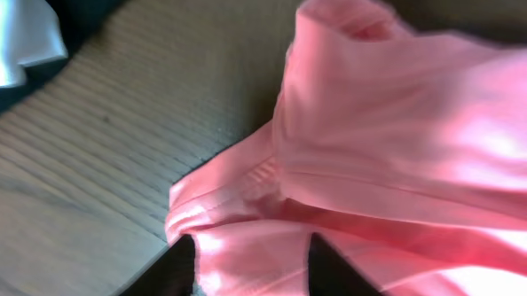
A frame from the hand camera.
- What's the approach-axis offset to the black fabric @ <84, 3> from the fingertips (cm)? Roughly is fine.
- 7 cm.
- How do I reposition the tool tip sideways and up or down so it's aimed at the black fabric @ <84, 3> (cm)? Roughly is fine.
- Just 7 cm left and 7 cm up.
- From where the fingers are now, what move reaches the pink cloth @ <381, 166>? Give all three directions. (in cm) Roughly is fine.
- 6 cm right, 1 cm up and 4 cm forward to get there.
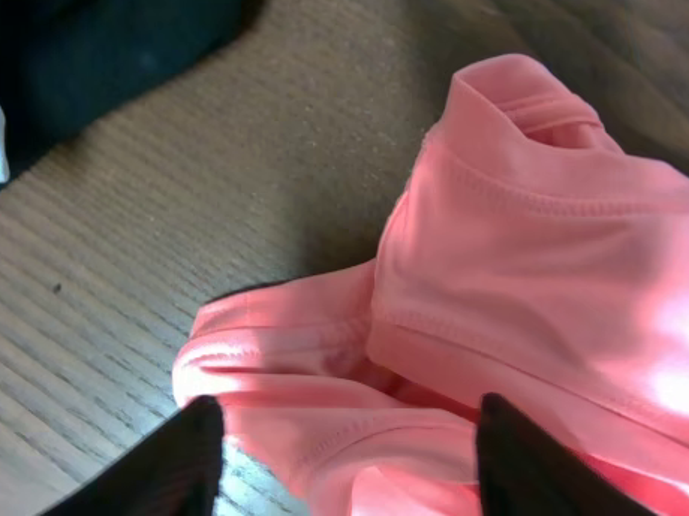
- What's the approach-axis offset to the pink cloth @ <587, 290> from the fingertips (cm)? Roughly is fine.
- 4 cm.
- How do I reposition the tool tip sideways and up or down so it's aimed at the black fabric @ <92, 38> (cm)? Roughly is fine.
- Just 6 cm left and 7 cm up.
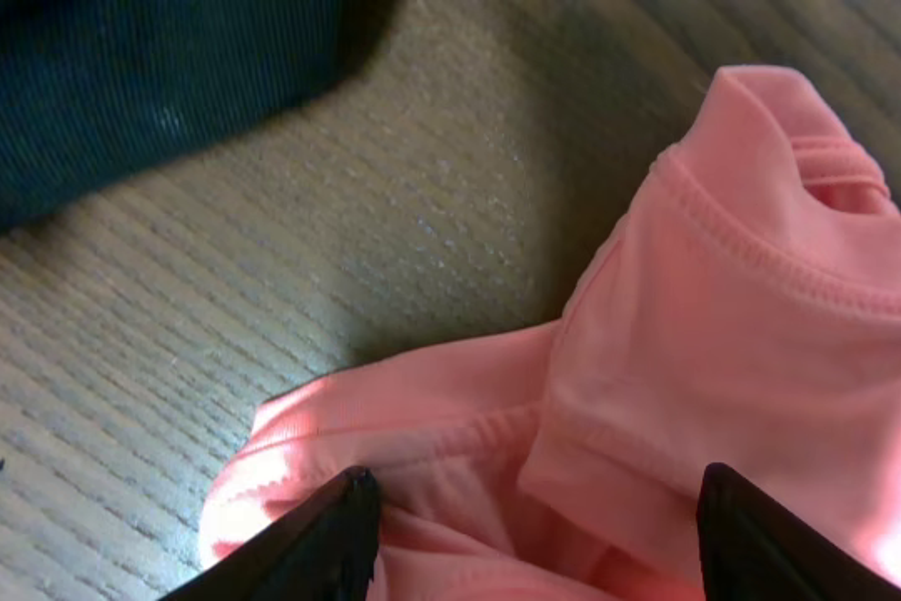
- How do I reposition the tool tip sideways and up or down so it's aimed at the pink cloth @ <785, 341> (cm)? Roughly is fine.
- Just 5 cm right and 2 cm up.
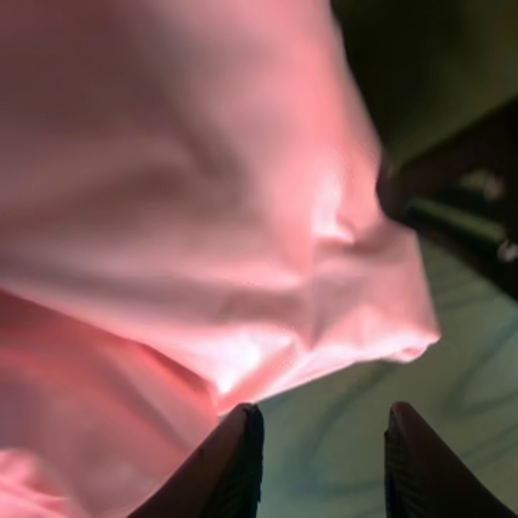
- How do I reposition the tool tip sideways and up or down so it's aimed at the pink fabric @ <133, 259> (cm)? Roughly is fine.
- Just 6 cm left and 0 cm up.
